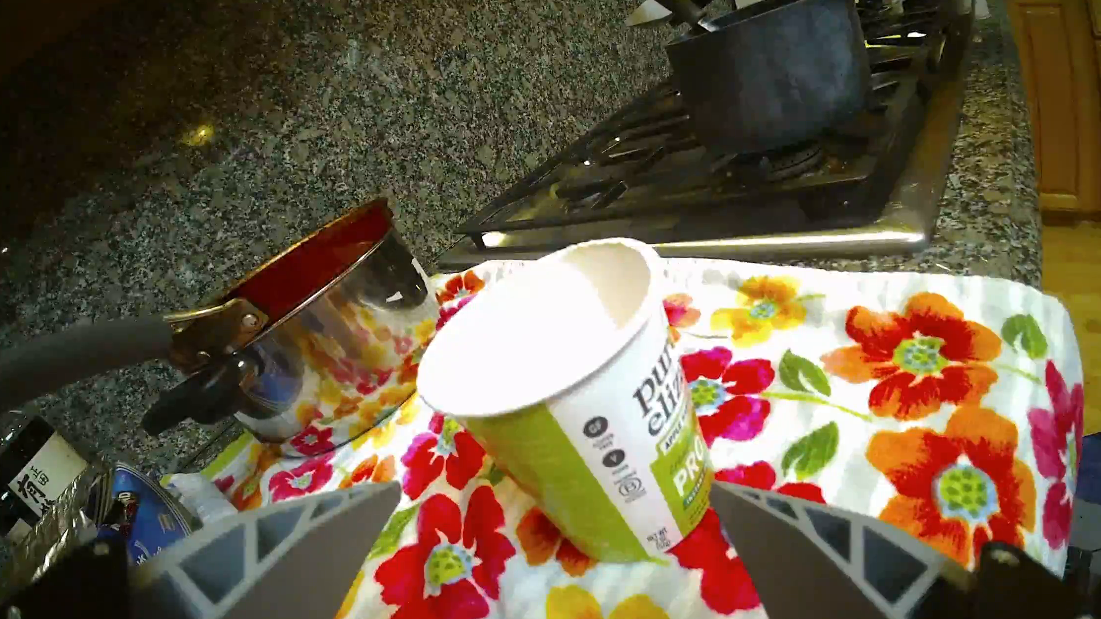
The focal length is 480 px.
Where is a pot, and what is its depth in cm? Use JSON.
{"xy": [779, 70], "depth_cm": 29.6}
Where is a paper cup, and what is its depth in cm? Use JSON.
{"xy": [595, 434], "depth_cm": 12.9}
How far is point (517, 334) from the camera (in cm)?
18.4
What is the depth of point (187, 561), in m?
0.065
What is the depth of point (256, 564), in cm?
7.0
